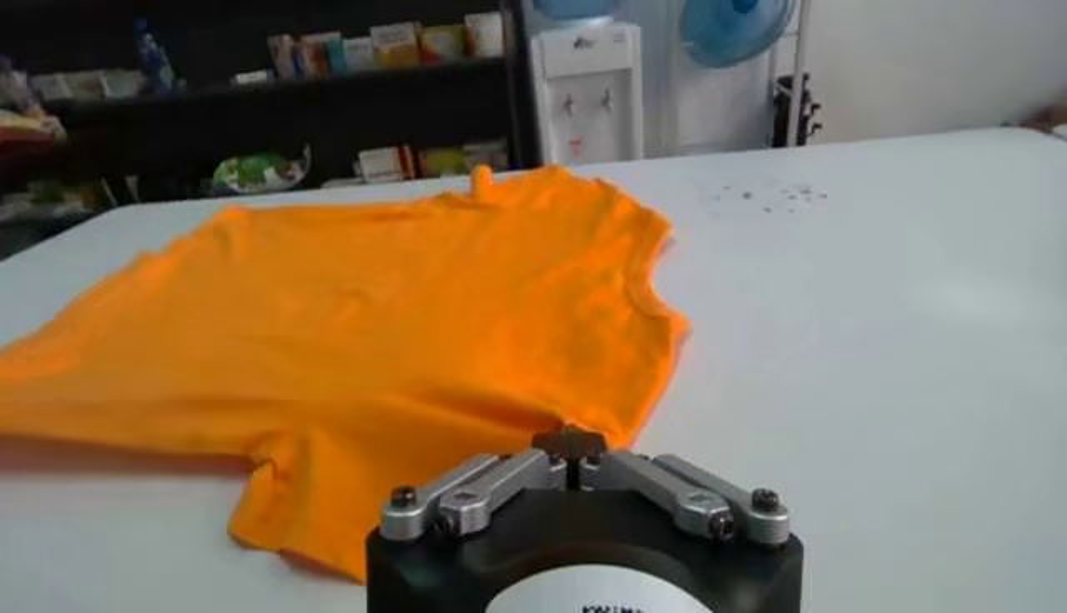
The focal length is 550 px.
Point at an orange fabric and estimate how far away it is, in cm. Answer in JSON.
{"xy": [354, 345], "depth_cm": 39.3}
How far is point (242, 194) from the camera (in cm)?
189.7
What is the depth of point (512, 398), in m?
0.308
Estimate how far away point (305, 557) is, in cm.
24.8
